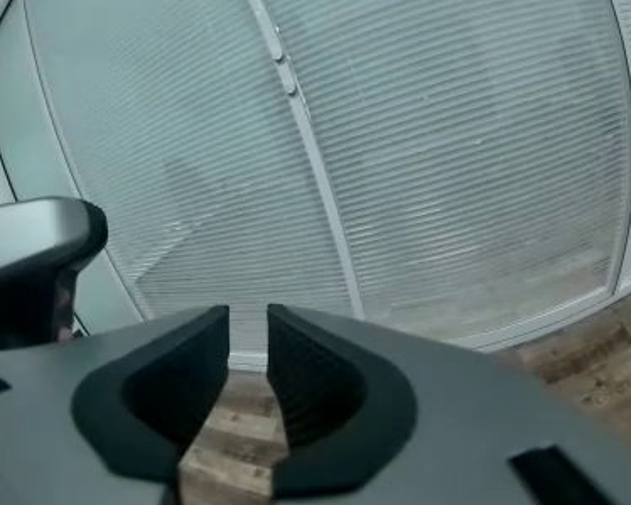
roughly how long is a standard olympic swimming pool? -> 50 metres
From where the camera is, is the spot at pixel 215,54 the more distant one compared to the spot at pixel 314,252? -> no
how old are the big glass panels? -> Can't tell their age from a photo.
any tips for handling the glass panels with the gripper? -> Go slow and keep the contact force low so the hard parts of the gripper don't scratch or crack the glass.
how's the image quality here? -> It's a bit soft and grainy, with strong wide-angle distortion bending the straight edges.
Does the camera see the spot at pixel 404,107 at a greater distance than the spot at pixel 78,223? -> yes
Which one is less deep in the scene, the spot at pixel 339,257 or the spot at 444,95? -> the spot at 444,95
